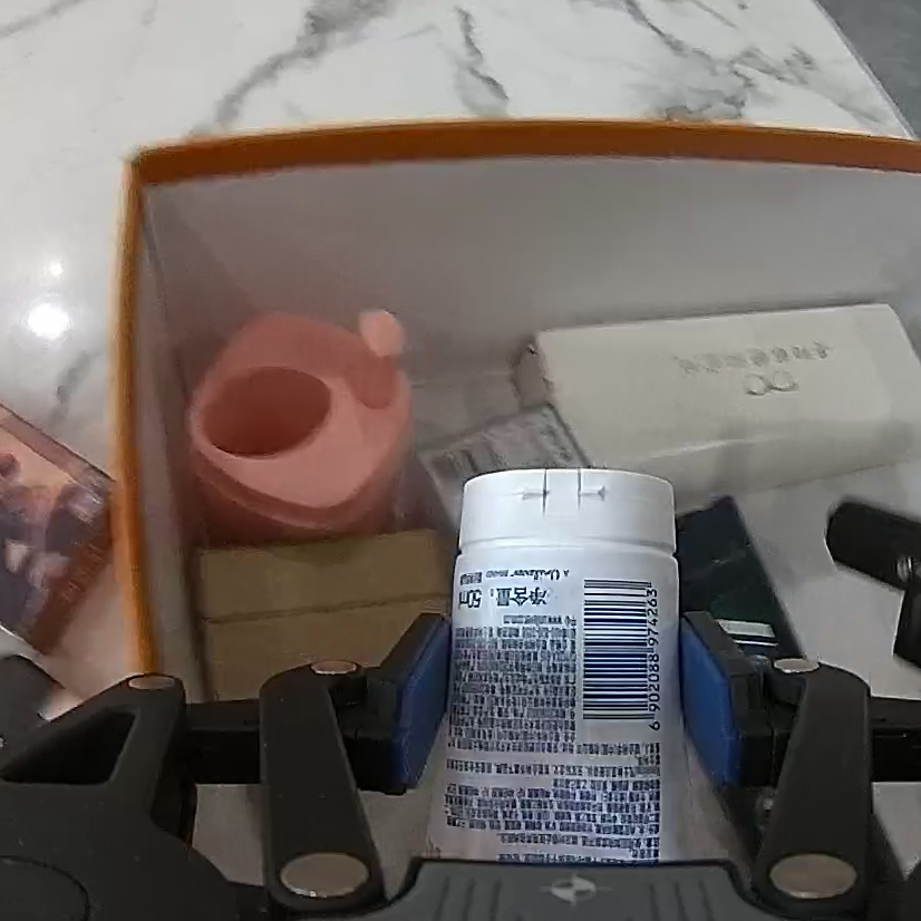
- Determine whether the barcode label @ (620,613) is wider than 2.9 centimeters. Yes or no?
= no
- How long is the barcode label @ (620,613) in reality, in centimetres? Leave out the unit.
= 2.4
